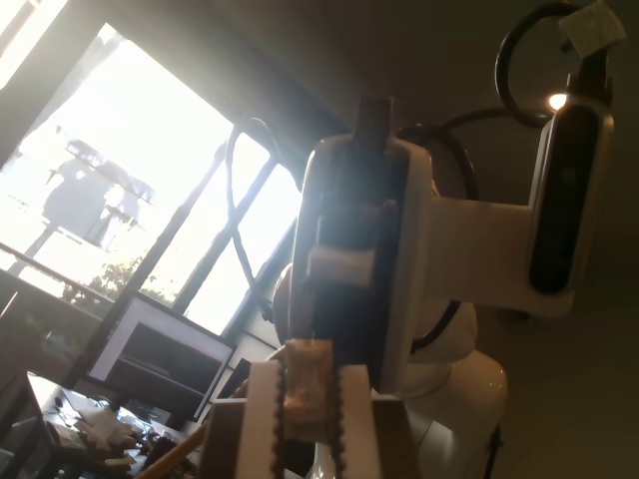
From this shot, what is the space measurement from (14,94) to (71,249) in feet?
2.475

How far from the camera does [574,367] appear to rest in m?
2.513

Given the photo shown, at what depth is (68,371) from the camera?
107.76 inches

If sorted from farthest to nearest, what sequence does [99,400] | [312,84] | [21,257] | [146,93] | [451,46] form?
[146,93], [21,257], [312,84], [99,400], [451,46]

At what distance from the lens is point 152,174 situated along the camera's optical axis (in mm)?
2962

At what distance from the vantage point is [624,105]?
176.6cm

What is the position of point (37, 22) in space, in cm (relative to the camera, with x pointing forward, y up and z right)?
(242.7, 87.7, -112.0)

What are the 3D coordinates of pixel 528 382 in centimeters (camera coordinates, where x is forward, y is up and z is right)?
(262.1, -59.2, 88.9)

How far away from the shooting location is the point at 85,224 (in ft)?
9.237

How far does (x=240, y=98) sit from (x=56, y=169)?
0.869 m

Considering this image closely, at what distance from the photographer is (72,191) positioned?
9.069ft

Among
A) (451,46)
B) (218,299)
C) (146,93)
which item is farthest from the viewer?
(218,299)

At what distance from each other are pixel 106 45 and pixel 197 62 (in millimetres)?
430

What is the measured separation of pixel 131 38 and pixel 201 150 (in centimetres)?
65.2

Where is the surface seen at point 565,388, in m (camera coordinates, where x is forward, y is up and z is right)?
(2.482, -0.584, 0.990)

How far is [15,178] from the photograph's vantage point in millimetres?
2619

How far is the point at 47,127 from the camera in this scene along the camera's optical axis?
2.659 metres

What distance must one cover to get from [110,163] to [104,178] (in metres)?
0.075

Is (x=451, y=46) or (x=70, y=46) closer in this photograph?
(x=451, y=46)

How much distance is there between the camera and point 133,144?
2889 mm

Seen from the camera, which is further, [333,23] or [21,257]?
[21,257]

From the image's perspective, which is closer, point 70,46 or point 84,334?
point 70,46

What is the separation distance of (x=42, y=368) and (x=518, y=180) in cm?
215.7
